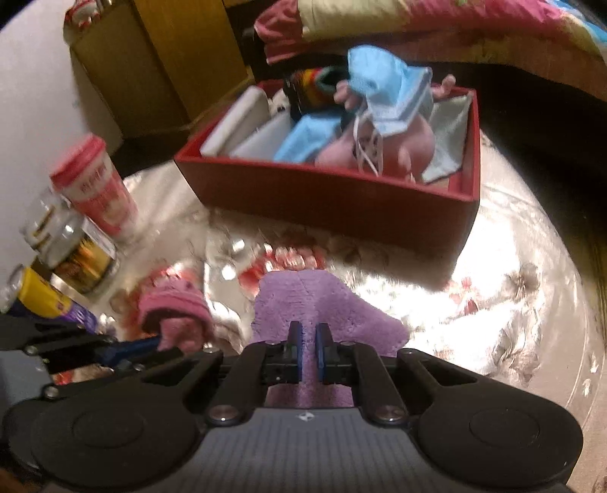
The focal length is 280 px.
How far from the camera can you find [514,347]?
0.524 ft

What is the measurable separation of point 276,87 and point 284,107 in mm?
79

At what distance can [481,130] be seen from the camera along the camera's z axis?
291 millimetres

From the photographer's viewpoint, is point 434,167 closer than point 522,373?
No

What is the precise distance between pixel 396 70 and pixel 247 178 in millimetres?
163

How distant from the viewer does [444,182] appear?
9.79 inches

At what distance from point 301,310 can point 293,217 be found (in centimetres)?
12.7

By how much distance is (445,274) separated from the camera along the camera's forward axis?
0.670ft

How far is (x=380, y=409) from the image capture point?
5.6 cm

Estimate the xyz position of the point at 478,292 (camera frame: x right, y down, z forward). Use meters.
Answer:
(0.133, 0.023, 0.189)

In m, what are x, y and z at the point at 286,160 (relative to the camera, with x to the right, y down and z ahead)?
(-0.018, -0.095, 0.248)

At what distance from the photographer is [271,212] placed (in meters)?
0.27

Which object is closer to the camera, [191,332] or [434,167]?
[191,332]

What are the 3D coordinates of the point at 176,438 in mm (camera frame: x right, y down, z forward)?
(-26, 35, 44)

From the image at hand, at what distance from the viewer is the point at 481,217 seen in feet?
0.73

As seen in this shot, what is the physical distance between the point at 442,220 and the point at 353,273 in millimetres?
82

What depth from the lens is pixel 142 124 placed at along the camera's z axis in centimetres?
82.5

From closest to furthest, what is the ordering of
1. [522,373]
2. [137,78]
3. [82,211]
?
[522,373] → [82,211] → [137,78]

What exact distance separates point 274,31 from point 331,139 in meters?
0.36

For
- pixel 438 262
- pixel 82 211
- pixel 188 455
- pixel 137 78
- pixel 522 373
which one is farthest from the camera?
pixel 137 78

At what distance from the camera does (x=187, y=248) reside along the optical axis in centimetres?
28.1

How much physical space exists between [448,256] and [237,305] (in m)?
0.18

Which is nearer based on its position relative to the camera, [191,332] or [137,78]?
[191,332]
